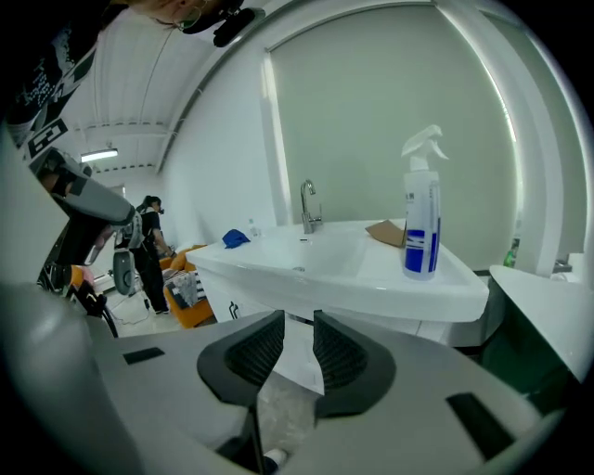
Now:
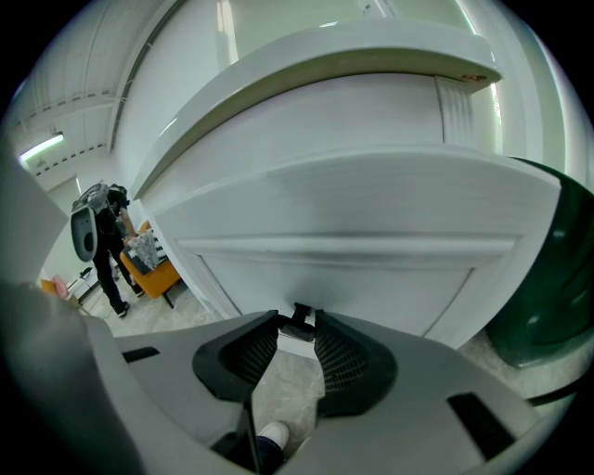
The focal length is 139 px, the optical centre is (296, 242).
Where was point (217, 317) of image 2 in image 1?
hidden
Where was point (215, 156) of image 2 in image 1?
[275, 297]
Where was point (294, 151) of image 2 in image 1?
hidden
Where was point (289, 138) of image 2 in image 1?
hidden
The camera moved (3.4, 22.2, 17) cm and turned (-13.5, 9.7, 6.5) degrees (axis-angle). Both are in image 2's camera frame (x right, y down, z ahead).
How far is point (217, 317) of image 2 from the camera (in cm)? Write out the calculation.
In image 1: hidden, so can't triangulate
Depth by eye ~ 72.1 cm
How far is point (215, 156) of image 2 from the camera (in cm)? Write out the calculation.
In image 1: (275, 297)
Lens distortion: too large to triangulate
Depth by eye ~ 19.9 cm
